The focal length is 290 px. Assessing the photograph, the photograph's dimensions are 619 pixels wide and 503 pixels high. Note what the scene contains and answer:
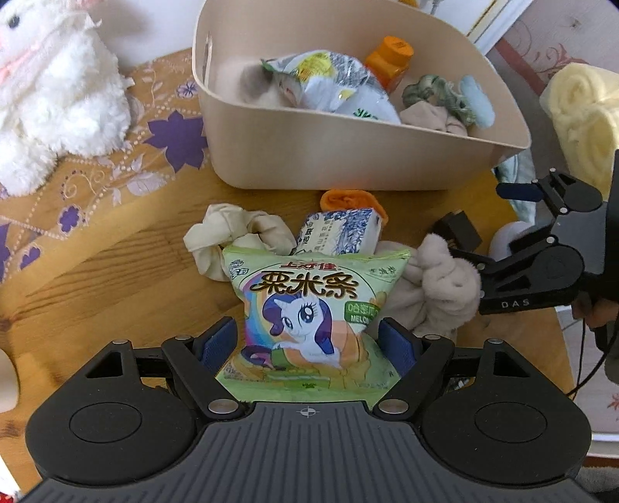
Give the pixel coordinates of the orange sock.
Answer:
(348, 201)

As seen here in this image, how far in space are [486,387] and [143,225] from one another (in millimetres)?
256

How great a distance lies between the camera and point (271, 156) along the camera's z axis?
185 mm

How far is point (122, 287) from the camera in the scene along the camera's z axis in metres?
0.204

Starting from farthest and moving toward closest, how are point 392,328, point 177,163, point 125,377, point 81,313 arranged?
point 177,163
point 81,313
point 392,328
point 125,377

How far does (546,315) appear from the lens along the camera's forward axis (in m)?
0.313

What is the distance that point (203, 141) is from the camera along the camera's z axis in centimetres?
25.1

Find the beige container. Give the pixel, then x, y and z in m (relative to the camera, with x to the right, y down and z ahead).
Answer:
[329,154], at (0.014, -0.069, 0.186)

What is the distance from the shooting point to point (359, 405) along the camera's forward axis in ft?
0.211

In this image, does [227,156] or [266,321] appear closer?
[266,321]

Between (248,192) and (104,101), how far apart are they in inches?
6.44

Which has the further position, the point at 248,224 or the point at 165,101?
the point at 165,101

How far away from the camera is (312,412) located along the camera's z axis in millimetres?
61

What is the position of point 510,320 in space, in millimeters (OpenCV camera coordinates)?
(250, 78, 289)

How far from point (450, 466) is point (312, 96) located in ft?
0.651

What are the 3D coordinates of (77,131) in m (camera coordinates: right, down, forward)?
(-0.197, -0.107, 0.170)

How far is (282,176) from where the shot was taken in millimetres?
218

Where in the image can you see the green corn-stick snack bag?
[309, 309]

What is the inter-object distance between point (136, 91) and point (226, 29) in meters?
0.125

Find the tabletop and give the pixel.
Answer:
[115,271]

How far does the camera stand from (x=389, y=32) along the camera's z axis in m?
0.256

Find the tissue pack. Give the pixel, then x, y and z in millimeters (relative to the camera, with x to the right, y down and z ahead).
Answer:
(341, 231), at (23, -18, 205)
